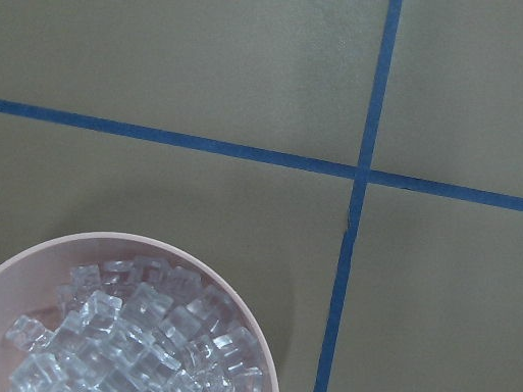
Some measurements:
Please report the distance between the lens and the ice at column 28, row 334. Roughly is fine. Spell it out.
thirty-one centimetres
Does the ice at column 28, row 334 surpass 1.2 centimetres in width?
yep
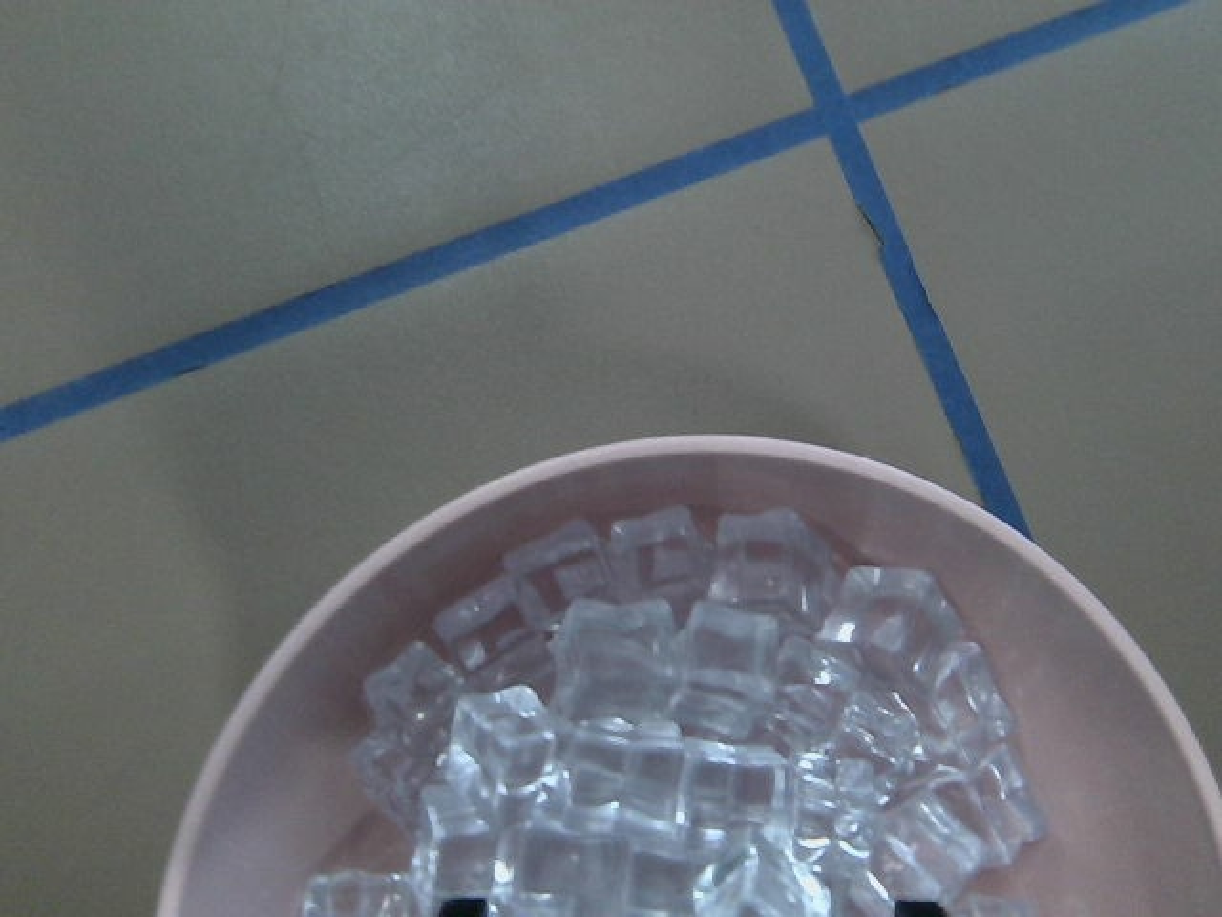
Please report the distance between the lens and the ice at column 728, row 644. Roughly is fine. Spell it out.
twenty centimetres
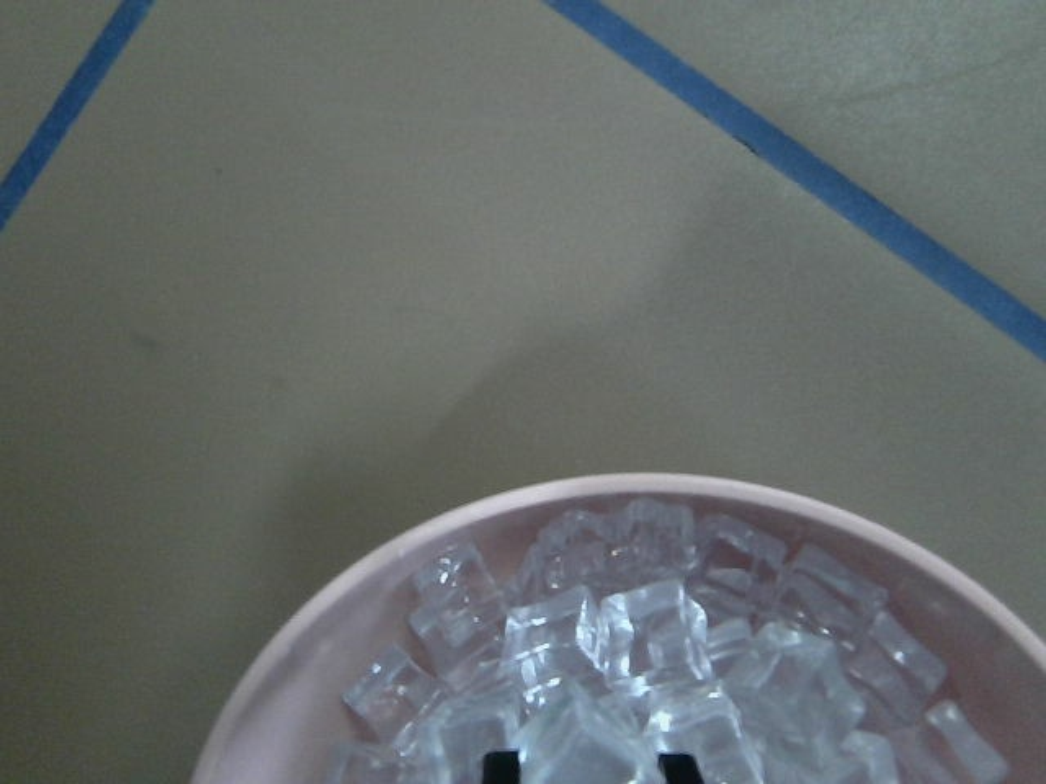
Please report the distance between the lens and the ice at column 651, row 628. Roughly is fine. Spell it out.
nineteen centimetres
